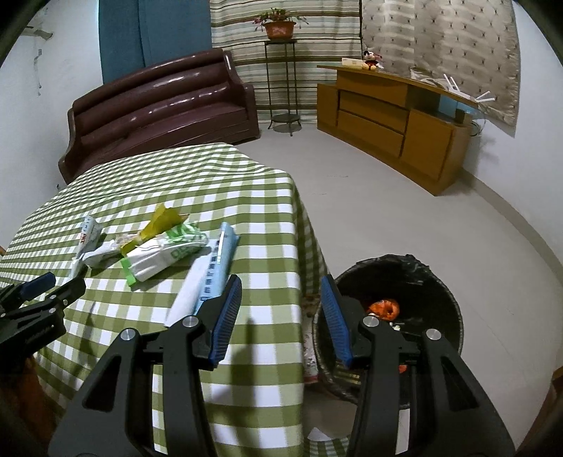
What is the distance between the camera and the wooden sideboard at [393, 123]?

It's roughly 1.15m from the lens.

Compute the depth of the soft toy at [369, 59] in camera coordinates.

1.21m from the camera.

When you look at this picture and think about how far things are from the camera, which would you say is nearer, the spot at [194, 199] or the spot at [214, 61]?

The spot at [194, 199] sits closer.

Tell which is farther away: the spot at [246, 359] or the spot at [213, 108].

My answer is the spot at [213, 108].

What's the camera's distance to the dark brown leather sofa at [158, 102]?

I'd estimate 1.59m.

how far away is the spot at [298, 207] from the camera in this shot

Around 0.30m.

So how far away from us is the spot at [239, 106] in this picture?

1.66m from the camera.

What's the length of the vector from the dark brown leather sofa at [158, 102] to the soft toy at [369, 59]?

It's about 1.91m.

